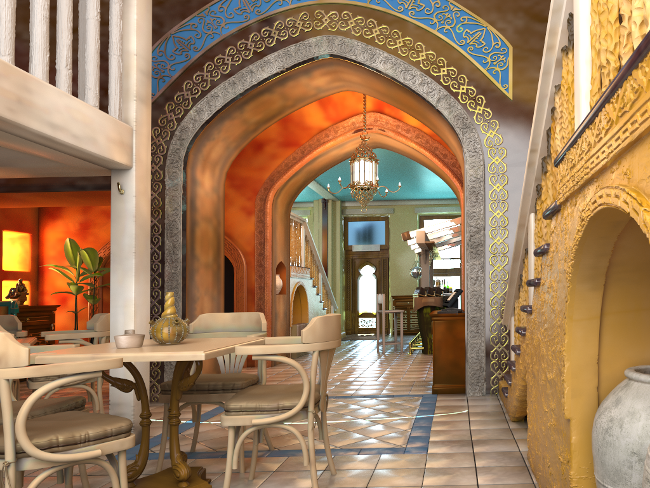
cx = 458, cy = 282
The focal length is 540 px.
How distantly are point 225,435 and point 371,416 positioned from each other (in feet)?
4.72

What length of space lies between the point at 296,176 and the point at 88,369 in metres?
8.41

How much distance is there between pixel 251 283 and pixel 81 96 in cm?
572

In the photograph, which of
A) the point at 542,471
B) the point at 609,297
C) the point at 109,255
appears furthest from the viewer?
the point at 109,255

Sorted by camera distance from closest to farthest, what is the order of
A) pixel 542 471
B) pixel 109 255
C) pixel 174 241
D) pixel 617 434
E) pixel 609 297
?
pixel 617 434 < pixel 609 297 < pixel 542 471 < pixel 174 241 < pixel 109 255

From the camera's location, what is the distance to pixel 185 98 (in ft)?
22.9

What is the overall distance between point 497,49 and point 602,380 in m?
5.59

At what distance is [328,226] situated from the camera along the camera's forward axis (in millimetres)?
17382

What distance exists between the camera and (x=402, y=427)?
527 cm

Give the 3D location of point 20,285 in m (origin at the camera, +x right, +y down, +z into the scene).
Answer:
(-7.49, 0.05, 9.32)

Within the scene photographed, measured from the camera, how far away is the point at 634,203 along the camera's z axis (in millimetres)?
1565

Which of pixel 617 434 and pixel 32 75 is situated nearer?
pixel 617 434

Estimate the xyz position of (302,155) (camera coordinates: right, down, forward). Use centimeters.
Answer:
(-291, -239, 1016)

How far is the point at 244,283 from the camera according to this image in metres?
10.1

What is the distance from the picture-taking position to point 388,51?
6.99 meters

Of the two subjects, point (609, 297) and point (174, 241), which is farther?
point (174, 241)

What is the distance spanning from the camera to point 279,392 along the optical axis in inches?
141

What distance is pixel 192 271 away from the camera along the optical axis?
711 centimetres

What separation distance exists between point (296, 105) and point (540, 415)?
21.0 feet

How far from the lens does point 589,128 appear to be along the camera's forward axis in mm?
2122

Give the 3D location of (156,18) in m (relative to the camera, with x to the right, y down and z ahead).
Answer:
(-3.93, -3.42, 7.00)

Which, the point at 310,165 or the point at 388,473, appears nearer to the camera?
the point at 388,473

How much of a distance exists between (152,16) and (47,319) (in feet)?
19.1
